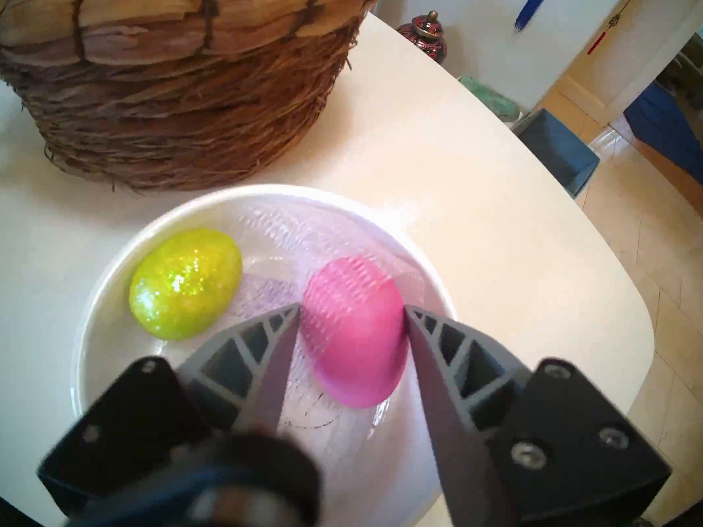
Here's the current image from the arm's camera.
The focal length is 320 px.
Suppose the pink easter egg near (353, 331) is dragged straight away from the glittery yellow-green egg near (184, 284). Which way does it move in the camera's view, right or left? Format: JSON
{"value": "right"}
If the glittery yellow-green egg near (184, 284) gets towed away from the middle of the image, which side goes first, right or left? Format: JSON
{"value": "left"}
